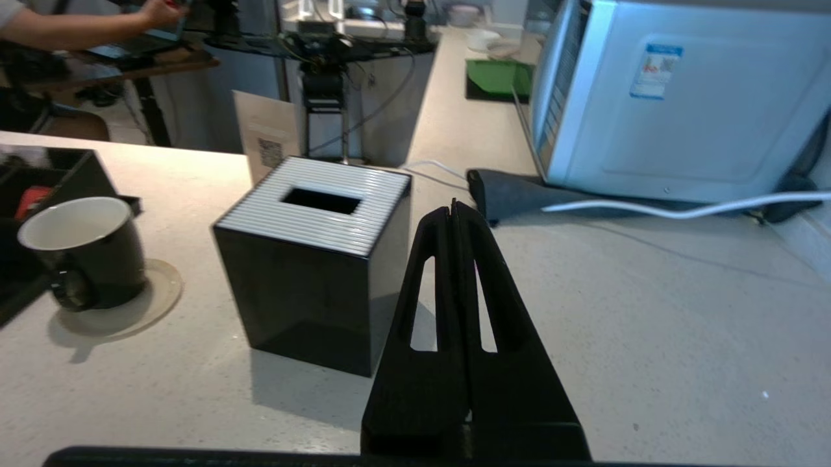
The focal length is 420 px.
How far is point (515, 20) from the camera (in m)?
1.532
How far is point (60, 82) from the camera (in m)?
1.126
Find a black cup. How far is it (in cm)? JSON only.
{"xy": [84, 253], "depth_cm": 38.5}
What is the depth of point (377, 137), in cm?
177.2
